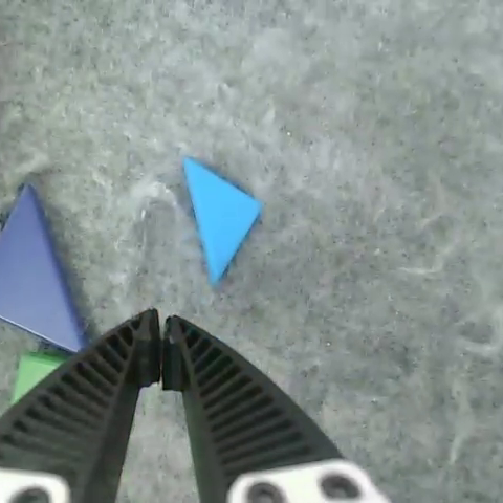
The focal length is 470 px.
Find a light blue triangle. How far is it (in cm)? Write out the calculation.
Pixel: (226, 212)
Opposite edges: (197, 222), (261, 207)
Size in the image = sqrt((261 - 197)**2 + (222 - 207)**2) = 66 px
True size ~ 2.5 cm
Depth = focal length * true size / size in the image = 470 * 2.5 / 66 = 17.8 cm
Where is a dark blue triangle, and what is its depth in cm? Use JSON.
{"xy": [20, 287], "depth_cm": 16.9}
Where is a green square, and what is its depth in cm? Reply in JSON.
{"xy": [36, 366], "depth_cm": 16.7}
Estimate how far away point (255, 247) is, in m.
0.182
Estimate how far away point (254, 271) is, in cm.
18.2
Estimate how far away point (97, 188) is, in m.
0.181
